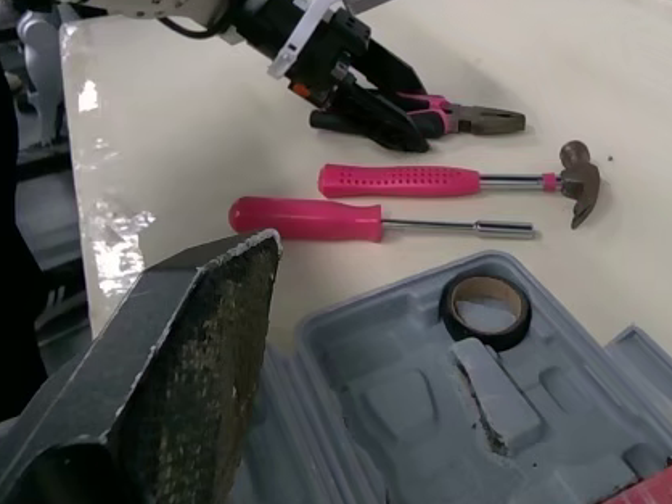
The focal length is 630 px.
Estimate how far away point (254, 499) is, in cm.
23.1
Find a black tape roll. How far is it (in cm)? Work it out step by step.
Position in the image: (467, 287)
Edge pixels: (440, 299), (529, 323)
Apparent size = √((529 - 440)² + (323 - 299)²) = 92 px
Real size ≈ 4.3 cm
Depth = focal length × real size / apparent size = 630 × 4.3 / 92 = 29.4 cm
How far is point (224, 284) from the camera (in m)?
0.079
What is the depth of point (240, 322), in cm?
8.3
